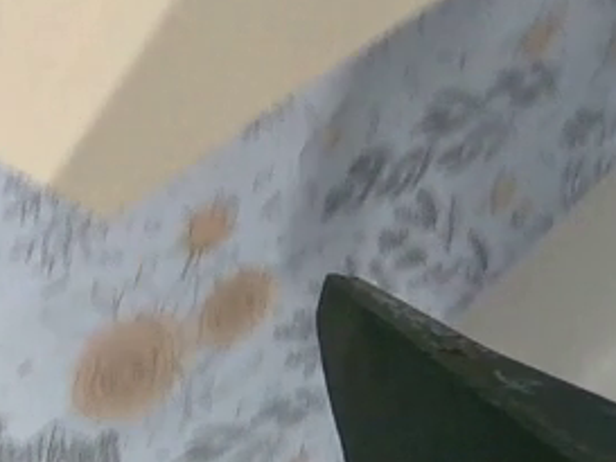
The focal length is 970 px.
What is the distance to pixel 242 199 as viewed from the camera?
30.8cm

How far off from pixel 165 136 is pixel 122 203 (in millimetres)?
23

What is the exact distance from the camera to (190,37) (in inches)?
10.37

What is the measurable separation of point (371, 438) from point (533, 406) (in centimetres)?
3.6

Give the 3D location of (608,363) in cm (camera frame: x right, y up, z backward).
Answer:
(7.0, -3.2, -26.4)

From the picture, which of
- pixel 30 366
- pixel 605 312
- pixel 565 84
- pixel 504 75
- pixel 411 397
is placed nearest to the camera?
pixel 411 397

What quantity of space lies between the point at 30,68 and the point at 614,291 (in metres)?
0.15

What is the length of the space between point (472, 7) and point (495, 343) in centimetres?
11.4

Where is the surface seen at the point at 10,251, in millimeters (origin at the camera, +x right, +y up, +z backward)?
(-82, -6, -260)

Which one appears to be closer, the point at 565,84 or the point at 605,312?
the point at 605,312

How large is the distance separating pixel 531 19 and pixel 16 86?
0.19 m

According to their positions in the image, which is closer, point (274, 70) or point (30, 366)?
point (274, 70)

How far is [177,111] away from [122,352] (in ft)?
0.28

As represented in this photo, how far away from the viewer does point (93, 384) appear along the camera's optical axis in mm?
307

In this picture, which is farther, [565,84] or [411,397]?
[565,84]

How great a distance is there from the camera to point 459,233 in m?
0.39

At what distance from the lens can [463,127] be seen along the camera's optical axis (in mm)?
358

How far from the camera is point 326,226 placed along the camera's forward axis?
33.9 centimetres

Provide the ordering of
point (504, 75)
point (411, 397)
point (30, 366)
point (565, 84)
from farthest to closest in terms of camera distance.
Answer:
1. point (565, 84)
2. point (504, 75)
3. point (30, 366)
4. point (411, 397)

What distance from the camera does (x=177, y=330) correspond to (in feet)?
1.04

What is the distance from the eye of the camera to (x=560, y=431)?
9.5 centimetres

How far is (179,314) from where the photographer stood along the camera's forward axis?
0.32 metres

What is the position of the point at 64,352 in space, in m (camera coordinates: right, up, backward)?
(-0.074, -0.038, -0.292)
